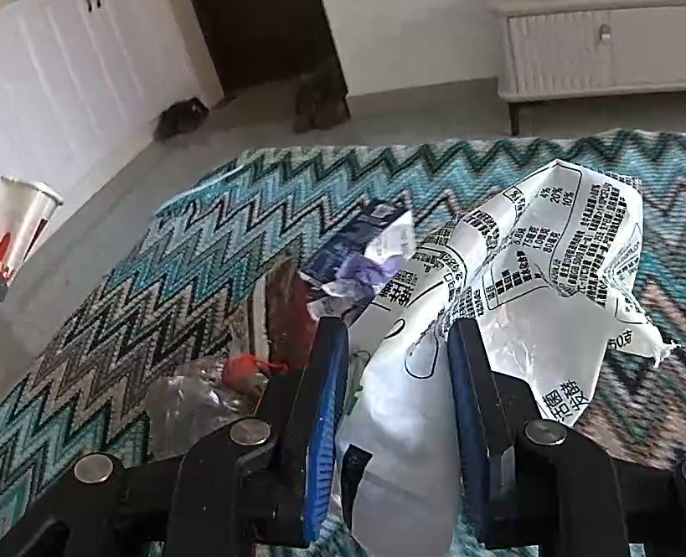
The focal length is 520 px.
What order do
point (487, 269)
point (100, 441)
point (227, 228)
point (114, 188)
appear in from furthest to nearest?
point (114, 188) → point (227, 228) → point (100, 441) → point (487, 269)

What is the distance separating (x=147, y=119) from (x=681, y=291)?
258.7cm

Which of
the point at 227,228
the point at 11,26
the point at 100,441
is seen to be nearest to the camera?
the point at 100,441

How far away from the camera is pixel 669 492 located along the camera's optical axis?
0.07m

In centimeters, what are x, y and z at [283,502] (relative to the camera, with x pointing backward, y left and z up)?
(-7.7, 1.0, -3.6)

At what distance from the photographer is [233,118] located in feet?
7.85

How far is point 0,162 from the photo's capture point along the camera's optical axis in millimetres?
1687

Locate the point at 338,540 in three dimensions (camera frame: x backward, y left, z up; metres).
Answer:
(-0.254, 0.005, -0.142)

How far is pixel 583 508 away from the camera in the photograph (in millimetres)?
63

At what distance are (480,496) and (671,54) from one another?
152.7 centimetres

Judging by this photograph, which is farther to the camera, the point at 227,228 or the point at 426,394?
the point at 227,228

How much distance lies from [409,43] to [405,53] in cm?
3.7

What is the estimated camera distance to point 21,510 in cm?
31.2

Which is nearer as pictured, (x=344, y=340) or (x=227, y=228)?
(x=344, y=340)

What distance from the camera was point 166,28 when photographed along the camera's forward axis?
7.896 ft

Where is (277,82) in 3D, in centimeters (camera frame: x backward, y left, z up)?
(-261.2, 36.5, 103.3)

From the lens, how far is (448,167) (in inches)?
19.94

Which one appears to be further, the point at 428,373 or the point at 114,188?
the point at 114,188

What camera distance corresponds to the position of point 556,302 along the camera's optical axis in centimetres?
13.2

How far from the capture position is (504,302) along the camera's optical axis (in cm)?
13.4

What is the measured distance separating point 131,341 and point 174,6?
2521 millimetres

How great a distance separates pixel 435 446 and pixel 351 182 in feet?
1.48

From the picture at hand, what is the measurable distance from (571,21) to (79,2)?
6.825ft
